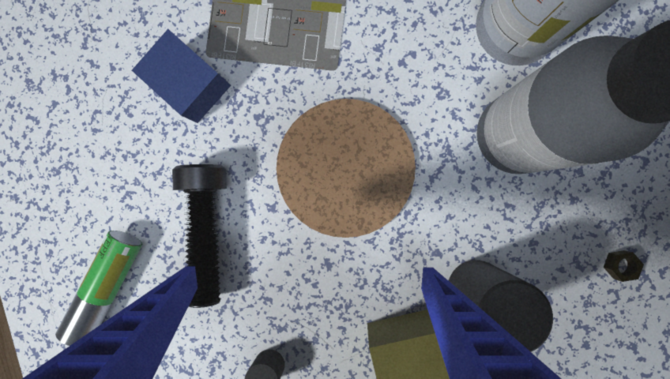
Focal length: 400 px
Q: Which one is farther, camera-wise: the battery at pixel <99, 286> or the block at pixel <406, 348>? Reply in plain English.
A: Between the battery at pixel <99, 286> and the block at pixel <406, 348>, the object deeper in the scene is the battery.
Q: From where the camera stands, is the cap at pixel <266, 365> or the cylinder at pixel <506, 301> closer? Reply in plain English.
A: In the depth comparison of the cap at pixel <266, 365> and the cylinder at pixel <506, 301>, the closer one is the cylinder.
Q: I'd like to know the distance between the block at pixel <406, 348> and the bottle at pixel <582, 106>. (in millimeters) Reply in plain English.
A: Measured point to point, the block at pixel <406, 348> and the bottle at pixel <582, 106> are 139 mm apart.
Q: Distance of the coaster at pixel <345, 168> relative to the bolt at pixel <201, 227>, in millimeters? Reply in plain English.
A: Straight-line distance, the bolt at pixel <201, 227> to the coaster at pixel <345, 168>: 93 mm.
Q: Which one is less deep in the scene, point <296, 264> or the bottle at pixel <582, 106>? Reply in plain English.
A: From the camera's viewpoint, the closer of point <296, 264> and the bottle at pixel <582, 106> is the bottle at pixel <582, 106>.
Q: What is the depth value of the bolt at pixel <201, 227>, in millimeters? Reply in plain English.
A: From the look of it, the bolt at pixel <201, 227> is 235 mm from the camera.
